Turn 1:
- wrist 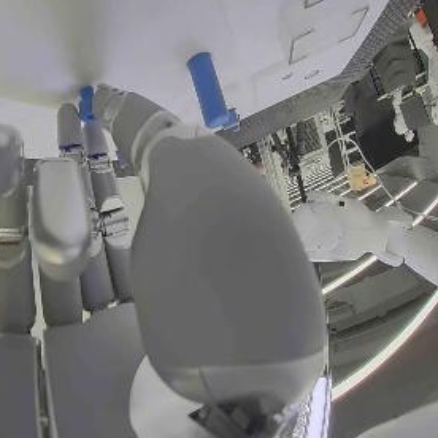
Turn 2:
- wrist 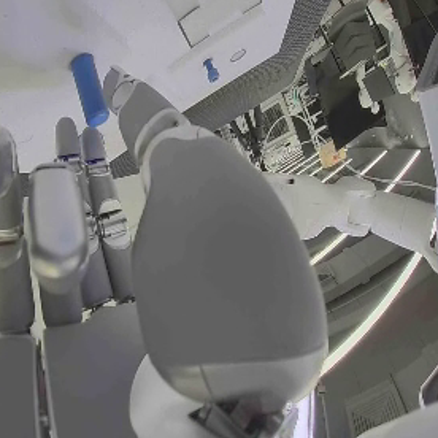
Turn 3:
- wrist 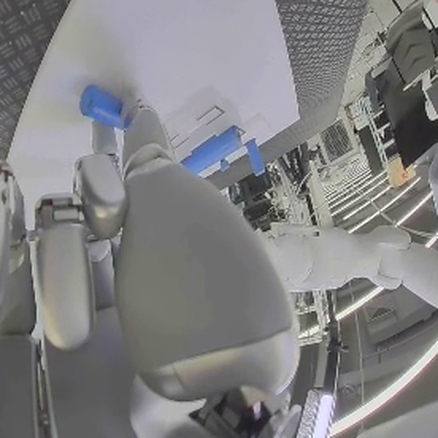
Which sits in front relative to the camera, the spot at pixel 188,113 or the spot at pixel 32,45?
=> The spot at pixel 32,45.
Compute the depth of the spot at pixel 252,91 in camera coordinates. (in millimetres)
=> Roughly 185 mm.
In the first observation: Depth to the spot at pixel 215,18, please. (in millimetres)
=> Roughly 108 mm.
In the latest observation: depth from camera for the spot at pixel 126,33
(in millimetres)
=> Roughly 74 mm.
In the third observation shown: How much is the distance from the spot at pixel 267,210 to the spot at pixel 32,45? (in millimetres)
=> Roughly 1968 mm.
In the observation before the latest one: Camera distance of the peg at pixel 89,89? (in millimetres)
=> Roughly 105 mm.
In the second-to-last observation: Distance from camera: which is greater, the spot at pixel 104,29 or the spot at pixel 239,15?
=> The spot at pixel 239,15.
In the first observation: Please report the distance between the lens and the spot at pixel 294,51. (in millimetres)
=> Roughly 174 mm.
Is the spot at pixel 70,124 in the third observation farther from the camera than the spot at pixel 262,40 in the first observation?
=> No.
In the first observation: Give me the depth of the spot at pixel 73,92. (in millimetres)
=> Roughly 112 mm.
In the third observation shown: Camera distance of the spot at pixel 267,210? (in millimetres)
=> Roughly 1952 mm.
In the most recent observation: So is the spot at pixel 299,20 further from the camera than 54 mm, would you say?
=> Yes.
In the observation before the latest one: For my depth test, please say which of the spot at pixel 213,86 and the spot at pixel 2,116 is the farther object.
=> The spot at pixel 213,86.
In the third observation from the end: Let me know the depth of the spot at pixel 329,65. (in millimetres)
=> Roughly 251 mm.
